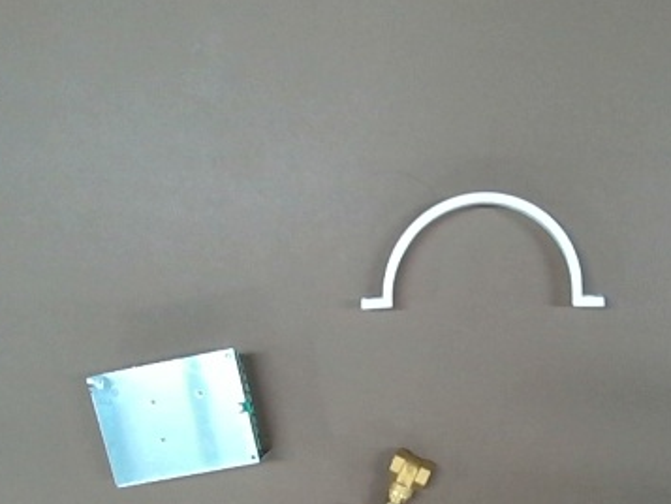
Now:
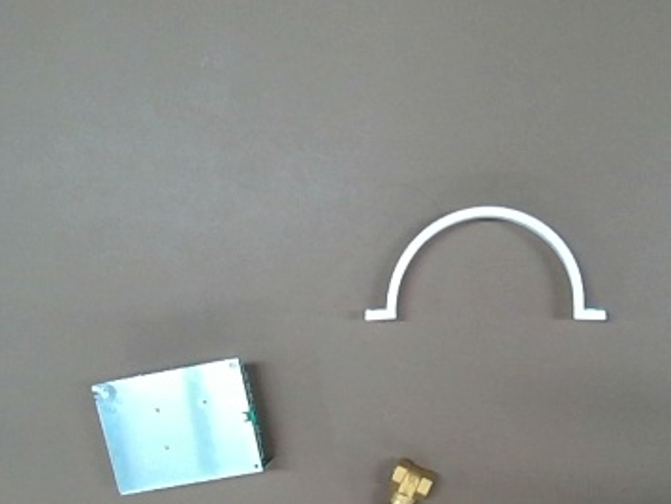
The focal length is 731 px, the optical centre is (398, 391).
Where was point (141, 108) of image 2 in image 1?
[134, 97]
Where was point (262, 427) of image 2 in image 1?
[258, 418]
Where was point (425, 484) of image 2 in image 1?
[424, 474]
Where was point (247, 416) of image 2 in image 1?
[243, 407]
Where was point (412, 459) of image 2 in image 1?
[410, 449]
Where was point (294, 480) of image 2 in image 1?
[291, 471]
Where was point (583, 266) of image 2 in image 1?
[581, 252]
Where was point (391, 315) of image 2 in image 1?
[388, 303]
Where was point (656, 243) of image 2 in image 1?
[654, 229]
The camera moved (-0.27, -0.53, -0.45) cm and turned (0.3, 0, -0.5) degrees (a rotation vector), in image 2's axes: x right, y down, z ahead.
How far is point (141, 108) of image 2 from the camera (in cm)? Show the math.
Match in image 1: (134, 97)
Lens distortion: small
Corrected for the turn = (134, 97) rotated by (-0.3, 0, 0.5) degrees = (137, 99)
Shift in y = 99 − 108 = -9 px, too small to triangulate
Depth ≈ 60.8 cm
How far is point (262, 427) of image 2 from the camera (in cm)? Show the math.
Match in image 1: (258, 418)
Lens distortion: small
Corrected for the turn = (258, 418) rotated by (-0.3, 0, 0.5) degrees = (258, 421)
Shift in y = 421 − 427 = -6 px, too small to triangulate
Depth ≈ 64.8 cm
